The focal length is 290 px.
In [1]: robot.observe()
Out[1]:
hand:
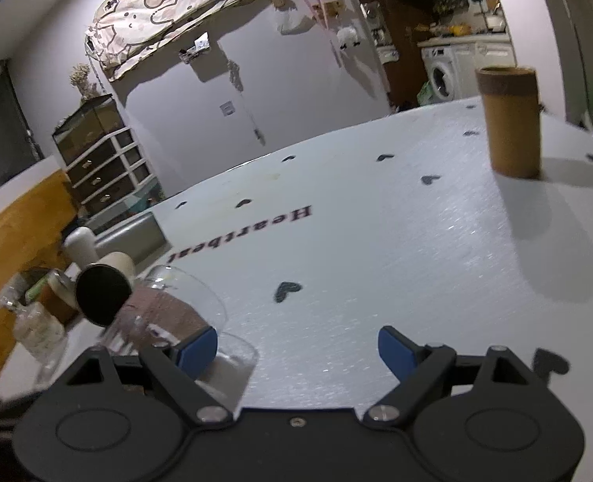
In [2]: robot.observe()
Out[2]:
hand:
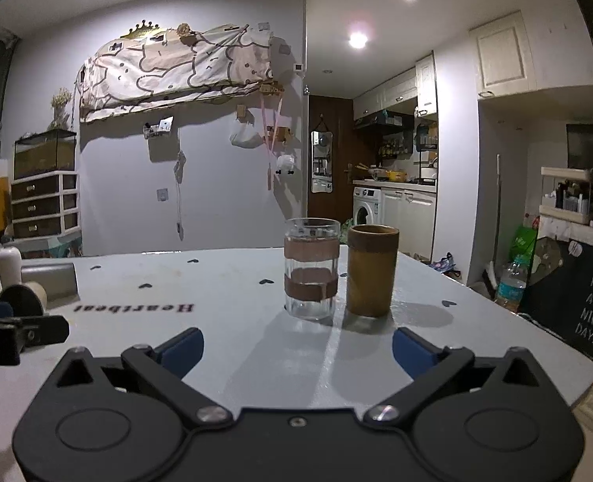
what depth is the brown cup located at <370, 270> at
15.1 inches
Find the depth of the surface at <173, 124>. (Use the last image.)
46.7 inches
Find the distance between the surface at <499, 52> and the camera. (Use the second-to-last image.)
51.7 inches
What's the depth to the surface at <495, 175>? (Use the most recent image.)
58.4 inches
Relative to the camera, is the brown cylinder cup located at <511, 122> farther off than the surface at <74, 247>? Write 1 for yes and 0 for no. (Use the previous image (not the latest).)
0
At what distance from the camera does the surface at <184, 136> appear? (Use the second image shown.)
47.7 inches
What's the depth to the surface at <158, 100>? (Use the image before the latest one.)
43.4 inches
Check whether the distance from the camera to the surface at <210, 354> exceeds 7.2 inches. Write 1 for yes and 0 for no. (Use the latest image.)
1
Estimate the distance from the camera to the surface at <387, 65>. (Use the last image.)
84.0 inches
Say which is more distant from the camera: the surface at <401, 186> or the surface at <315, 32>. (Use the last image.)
The surface at <401, 186>
